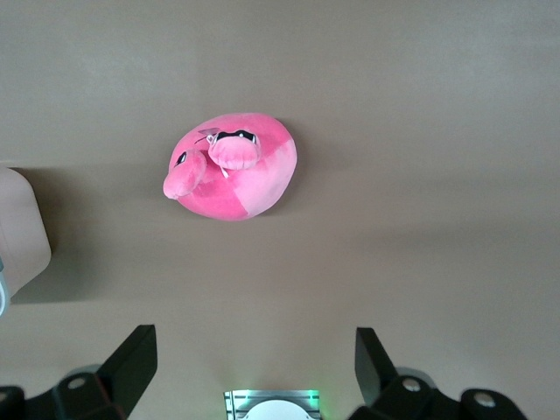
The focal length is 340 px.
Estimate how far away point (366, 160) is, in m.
0.546
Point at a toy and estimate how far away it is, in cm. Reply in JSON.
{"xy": [237, 171], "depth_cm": 40.0}
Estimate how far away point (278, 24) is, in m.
0.494
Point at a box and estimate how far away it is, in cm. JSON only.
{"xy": [22, 231], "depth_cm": 52.4}
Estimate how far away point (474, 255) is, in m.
0.586
